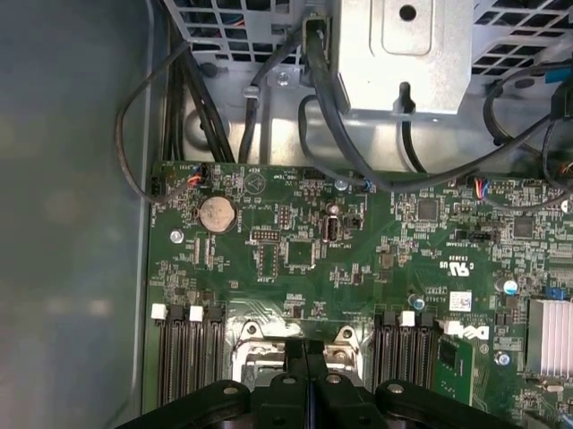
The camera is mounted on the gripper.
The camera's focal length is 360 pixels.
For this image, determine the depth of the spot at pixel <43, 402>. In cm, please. Roughly 12.2 cm.
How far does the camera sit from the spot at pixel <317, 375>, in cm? Roughly 11.8 cm.
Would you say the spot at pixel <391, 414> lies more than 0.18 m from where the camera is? No.
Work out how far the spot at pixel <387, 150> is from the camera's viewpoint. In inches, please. Roughly 8.7 in.
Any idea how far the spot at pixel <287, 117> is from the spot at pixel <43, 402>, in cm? Roughly 18.3 cm.
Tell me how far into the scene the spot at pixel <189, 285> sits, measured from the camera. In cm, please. Roughly 20.7 cm.
